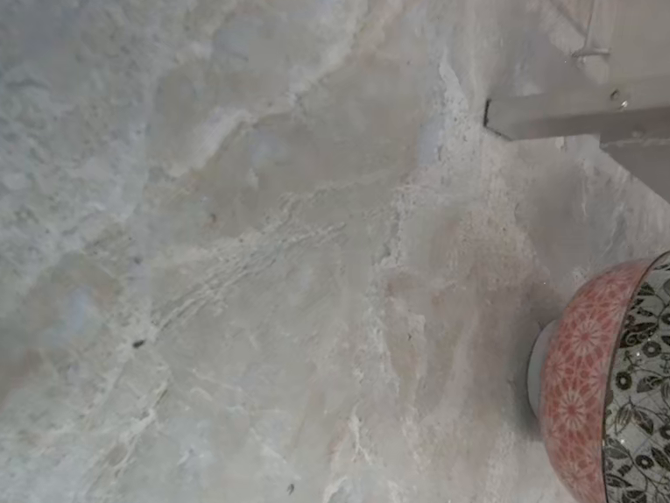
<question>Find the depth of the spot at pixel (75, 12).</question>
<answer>It's 14.5 centimeters away.</answer>
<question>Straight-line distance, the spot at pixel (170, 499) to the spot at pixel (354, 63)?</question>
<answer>About 12.8 centimeters apart.</answer>
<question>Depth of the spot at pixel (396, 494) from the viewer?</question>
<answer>Estimated at 21.2 centimeters.</answer>
